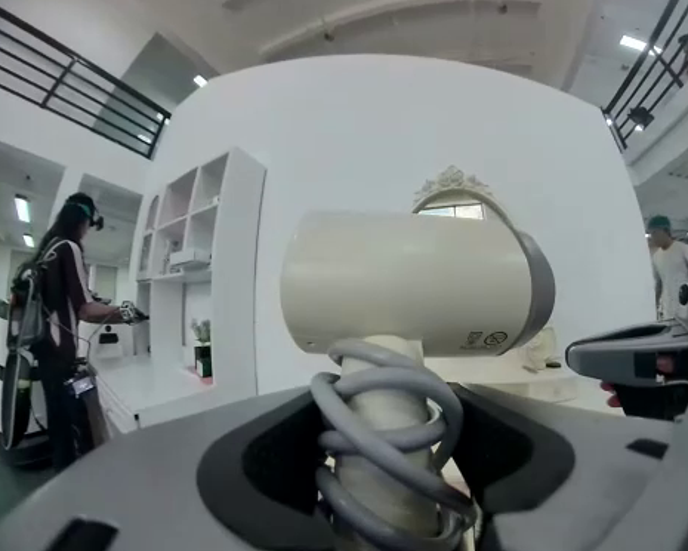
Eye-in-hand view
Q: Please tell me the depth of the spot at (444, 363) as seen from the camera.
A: About 27.5 in.
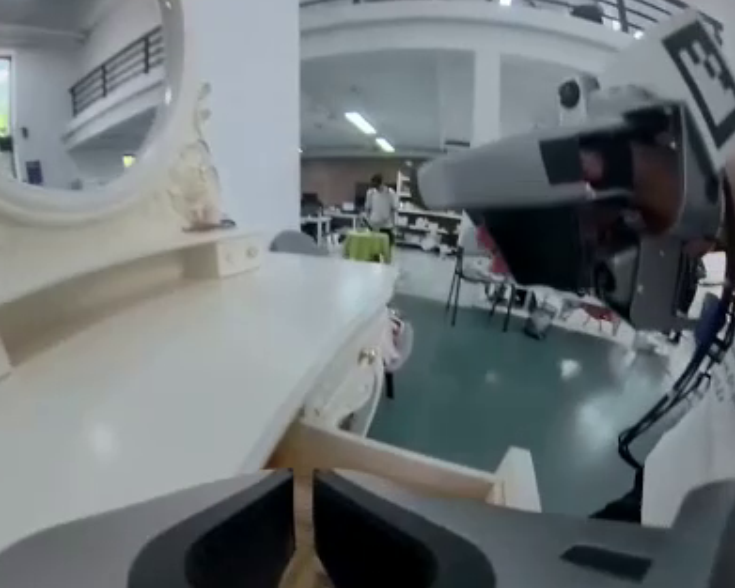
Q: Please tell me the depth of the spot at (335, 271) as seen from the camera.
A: About 24.6 in.
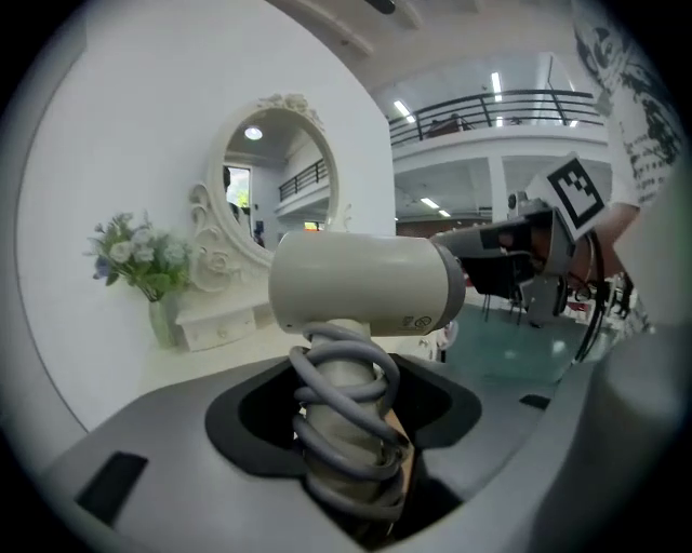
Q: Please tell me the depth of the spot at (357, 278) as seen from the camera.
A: About 3.0 in.
